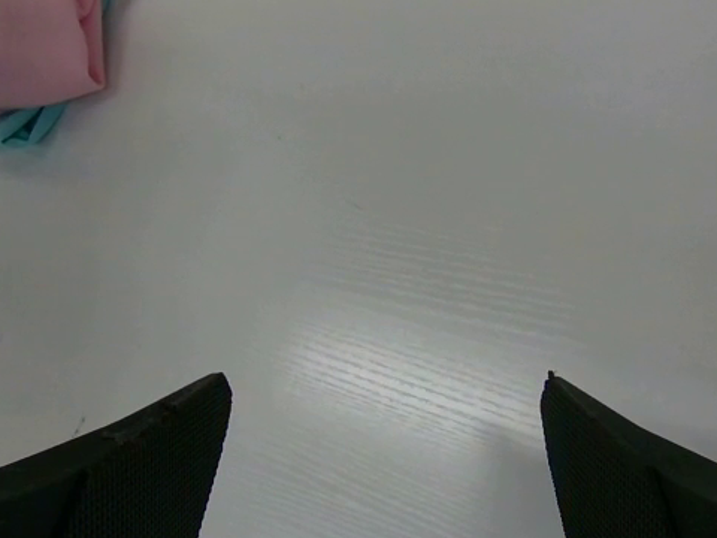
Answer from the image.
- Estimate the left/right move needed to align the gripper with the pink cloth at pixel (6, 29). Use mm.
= 282 to the left
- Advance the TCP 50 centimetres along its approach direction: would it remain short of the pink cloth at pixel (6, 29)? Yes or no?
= no
